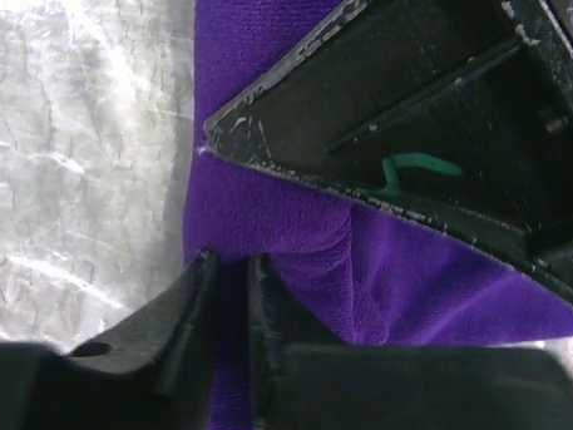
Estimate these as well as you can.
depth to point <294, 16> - 12.0cm
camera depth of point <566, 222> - 10.1cm
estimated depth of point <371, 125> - 11.1cm
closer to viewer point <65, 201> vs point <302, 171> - Point <302, 171>
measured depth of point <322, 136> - 11.8cm
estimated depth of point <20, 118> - 14.3cm
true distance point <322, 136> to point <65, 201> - 8.9cm
